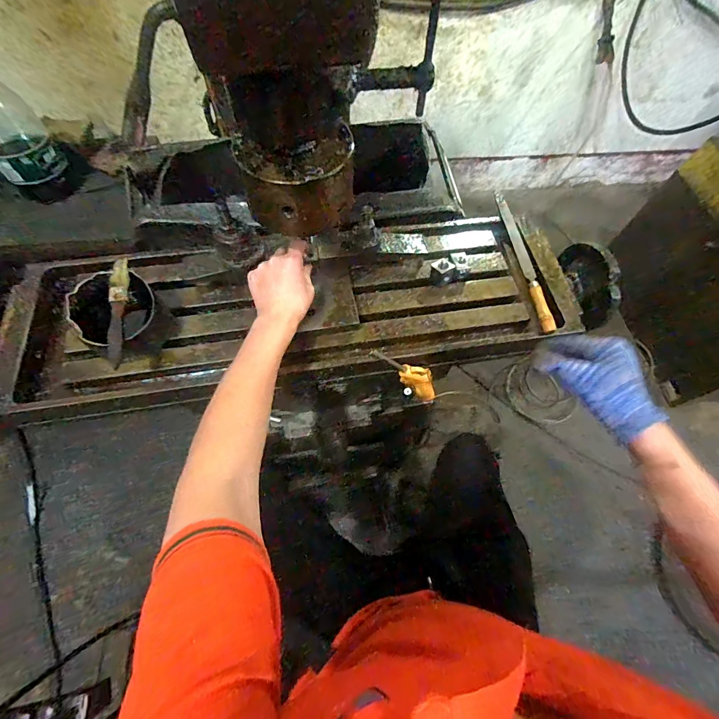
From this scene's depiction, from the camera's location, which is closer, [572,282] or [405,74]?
[405,74]

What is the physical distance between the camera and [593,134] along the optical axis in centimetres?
181.0

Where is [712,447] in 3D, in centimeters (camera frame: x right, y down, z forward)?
(161.1, 40.1, 169.0)

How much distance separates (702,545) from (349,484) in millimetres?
459

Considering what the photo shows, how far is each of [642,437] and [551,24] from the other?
1681 millimetres

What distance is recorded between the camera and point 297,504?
2.013ft

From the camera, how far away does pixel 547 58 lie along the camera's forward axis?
1.46m

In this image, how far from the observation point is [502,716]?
6.84 inches

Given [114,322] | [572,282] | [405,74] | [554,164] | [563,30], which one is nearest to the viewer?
[405,74]

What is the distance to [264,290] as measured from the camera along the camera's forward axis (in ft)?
1.51

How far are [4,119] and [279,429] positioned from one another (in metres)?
1.24

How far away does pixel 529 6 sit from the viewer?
4.241ft

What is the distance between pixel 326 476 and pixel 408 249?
1.317ft

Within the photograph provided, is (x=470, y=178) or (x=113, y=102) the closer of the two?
(x=113, y=102)

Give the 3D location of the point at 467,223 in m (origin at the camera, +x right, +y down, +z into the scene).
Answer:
(0.184, -0.232, 0.631)

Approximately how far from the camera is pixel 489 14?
1296 millimetres

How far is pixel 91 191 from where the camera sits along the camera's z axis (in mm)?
1274

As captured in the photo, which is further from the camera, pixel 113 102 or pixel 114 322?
pixel 113 102

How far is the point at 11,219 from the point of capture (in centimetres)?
129.5

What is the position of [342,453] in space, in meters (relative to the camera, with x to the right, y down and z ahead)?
(-0.031, 0.167, 0.658)

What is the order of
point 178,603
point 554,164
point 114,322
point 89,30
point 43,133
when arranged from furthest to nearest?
1. point 554,164
2. point 89,30
3. point 43,133
4. point 114,322
5. point 178,603

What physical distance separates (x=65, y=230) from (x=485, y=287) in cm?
145.6

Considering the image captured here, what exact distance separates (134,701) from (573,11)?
198.3 cm
